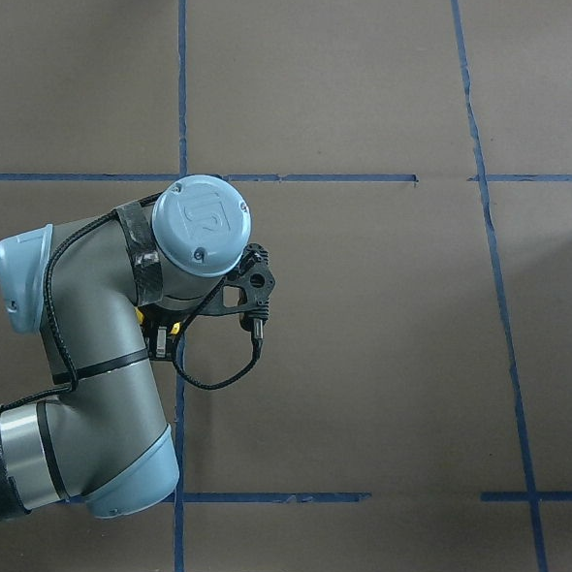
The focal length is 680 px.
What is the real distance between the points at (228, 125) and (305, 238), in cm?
19.5
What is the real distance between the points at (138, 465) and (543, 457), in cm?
53.0
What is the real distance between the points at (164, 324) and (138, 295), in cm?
16.0
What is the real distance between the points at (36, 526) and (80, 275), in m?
0.387
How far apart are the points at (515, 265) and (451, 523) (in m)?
0.327
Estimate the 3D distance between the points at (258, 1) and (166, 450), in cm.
73.1
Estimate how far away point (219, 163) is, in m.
0.904
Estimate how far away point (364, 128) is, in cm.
92.9
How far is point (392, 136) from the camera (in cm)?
92.7
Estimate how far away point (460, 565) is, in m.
0.734
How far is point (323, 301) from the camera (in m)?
0.841
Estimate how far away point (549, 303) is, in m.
0.837
